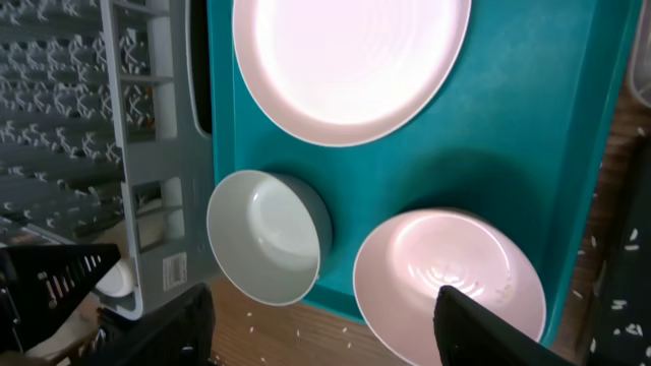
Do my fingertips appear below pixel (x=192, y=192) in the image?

Yes.

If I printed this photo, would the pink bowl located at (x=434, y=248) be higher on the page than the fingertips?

Yes.

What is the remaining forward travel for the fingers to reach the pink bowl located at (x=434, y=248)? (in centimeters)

13.9 centimeters along the approach axis.

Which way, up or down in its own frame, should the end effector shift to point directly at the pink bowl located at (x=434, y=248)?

Move the gripper down.

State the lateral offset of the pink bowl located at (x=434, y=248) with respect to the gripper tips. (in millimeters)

86 millimeters right.

